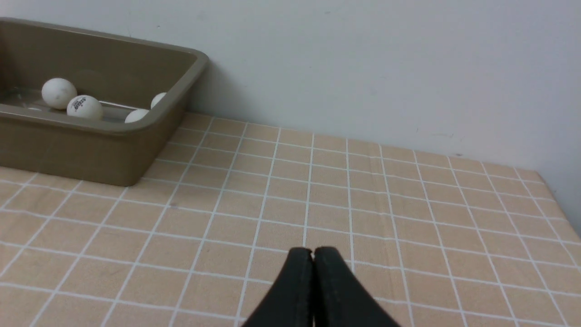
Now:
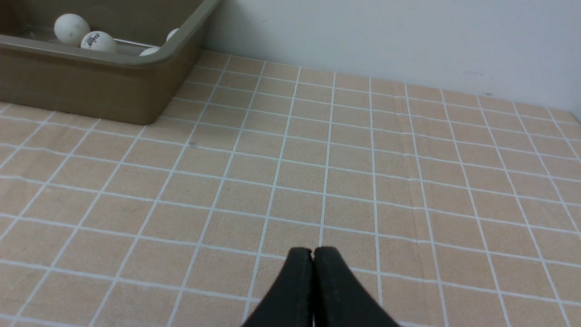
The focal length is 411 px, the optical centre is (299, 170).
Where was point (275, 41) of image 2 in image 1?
[257, 104]
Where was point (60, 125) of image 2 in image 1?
[42, 187]
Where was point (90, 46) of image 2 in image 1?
[76, 110]
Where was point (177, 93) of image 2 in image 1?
[160, 154]
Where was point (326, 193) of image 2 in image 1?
hidden
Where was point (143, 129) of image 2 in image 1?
[125, 190]
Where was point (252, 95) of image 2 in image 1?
[234, 155]
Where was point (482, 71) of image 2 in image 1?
[451, 133]
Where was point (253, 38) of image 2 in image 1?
[236, 101]
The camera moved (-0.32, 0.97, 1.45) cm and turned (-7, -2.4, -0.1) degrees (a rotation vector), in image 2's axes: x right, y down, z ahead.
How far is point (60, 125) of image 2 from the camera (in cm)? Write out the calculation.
Match in image 1: (42, 187)
Lens distortion: small
With the camera's turn undone = (42, 187) rotated by (7, 2.4, 0.1) degrees = (65, 136)
Disparity in y = 136 − 125 = 11 px
Pixels from centre = 136 − 170 = -34 px
Depth = (focal length × move down − pixels from centre × move ahead) / disparity = (411 × 0.97 − (-34) × 1.45) / 11 = (398.67 − (-49.3)) / 11 = 447.97 / 11 = 40.7 cm
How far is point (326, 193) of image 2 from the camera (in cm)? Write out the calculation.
Match in image 1: hidden, so can't triangulate
Depth ≈ 38.1 cm
